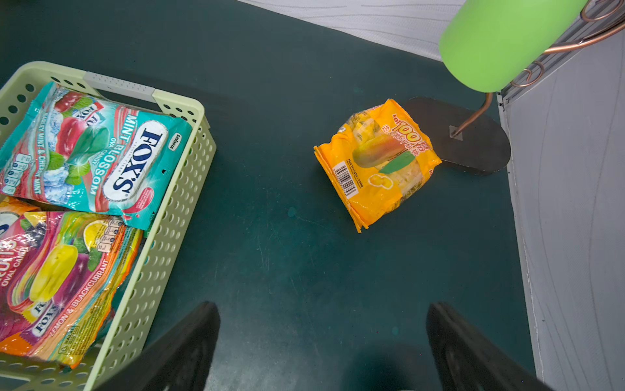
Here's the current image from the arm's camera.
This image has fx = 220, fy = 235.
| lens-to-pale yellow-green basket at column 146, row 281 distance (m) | 0.231 |
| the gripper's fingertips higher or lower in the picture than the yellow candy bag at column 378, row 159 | lower |
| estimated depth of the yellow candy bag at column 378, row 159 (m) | 0.333 |
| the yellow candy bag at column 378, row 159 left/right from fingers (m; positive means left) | -0.088 |
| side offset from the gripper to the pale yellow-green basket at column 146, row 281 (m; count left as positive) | 0.184 |
